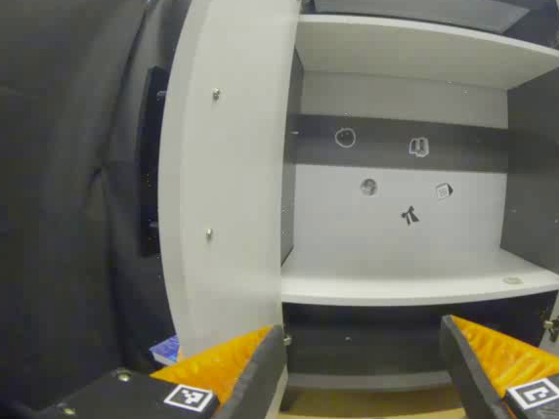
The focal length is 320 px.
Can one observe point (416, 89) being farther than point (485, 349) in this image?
Yes

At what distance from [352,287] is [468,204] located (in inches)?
13.41

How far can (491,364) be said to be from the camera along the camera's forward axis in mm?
86

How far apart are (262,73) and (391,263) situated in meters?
0.433

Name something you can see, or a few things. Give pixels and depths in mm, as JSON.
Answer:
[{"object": "shelf", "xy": [410, 288], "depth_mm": 405}, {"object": "open shoe cabinet", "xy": [410, 107], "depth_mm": 555}]

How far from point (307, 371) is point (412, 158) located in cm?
50.5

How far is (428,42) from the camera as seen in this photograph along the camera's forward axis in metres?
0.379

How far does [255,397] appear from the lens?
0.106m

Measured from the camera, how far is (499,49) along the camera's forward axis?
13.21 inches

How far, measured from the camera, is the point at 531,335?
402 mm

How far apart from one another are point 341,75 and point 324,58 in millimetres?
77

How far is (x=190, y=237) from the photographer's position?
0.168 m

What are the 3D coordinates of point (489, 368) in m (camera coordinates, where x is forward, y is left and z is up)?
(0.085, -0.072, -0.074)

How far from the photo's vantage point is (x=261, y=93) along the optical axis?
0.280 metres

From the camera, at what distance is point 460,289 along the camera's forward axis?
377 millimetres

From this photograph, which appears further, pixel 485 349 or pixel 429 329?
pixel 429 329

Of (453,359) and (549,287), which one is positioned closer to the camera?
(453,359)

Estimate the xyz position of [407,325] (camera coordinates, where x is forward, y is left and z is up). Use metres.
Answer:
(0.595, -0.257, -0.296)
